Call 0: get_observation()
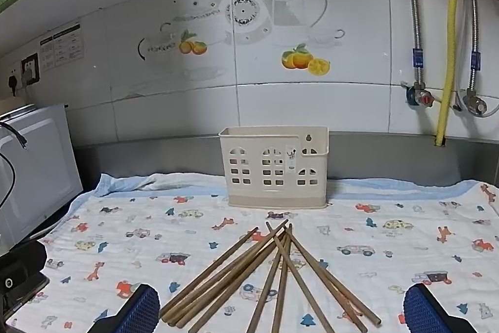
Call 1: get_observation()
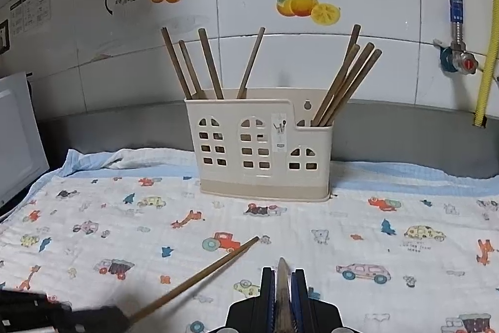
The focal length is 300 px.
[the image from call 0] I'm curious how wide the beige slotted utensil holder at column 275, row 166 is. Around 19.0 cm across.
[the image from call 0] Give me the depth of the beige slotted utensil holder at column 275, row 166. Close to 53.5 cm.
